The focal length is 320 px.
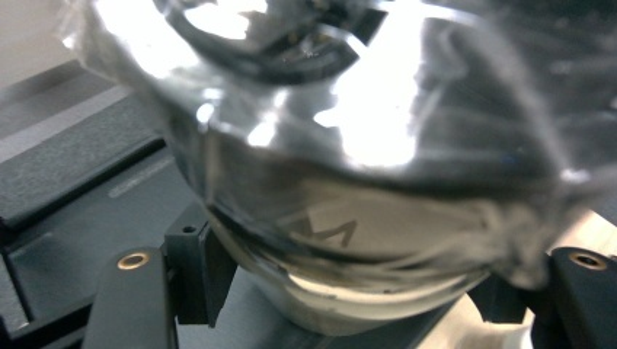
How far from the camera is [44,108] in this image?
4.750 ft

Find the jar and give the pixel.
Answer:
(349, 181)

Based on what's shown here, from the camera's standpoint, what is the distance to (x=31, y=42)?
1.37 metres

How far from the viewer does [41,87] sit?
152.9 cm

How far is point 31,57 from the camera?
1.40 metres

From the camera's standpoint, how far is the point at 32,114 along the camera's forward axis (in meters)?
1.43

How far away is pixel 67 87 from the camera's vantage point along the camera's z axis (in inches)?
60.20

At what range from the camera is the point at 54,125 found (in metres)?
1.38
